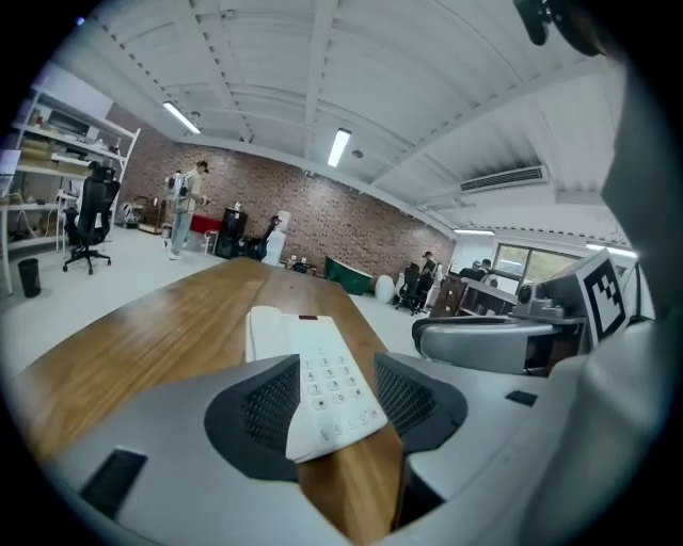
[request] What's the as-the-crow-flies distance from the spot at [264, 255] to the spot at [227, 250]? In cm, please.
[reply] Approximately 91.8cm
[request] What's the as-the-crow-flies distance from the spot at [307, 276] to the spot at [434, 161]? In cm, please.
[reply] Approximately 271.8cm
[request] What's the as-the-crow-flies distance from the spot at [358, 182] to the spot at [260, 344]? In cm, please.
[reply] Approximately 387.8cm
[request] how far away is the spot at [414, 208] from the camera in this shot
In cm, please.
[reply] Approximately 379.6cm
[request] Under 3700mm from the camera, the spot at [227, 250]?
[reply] Yes
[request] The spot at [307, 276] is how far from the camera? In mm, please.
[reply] Approximately 885mm
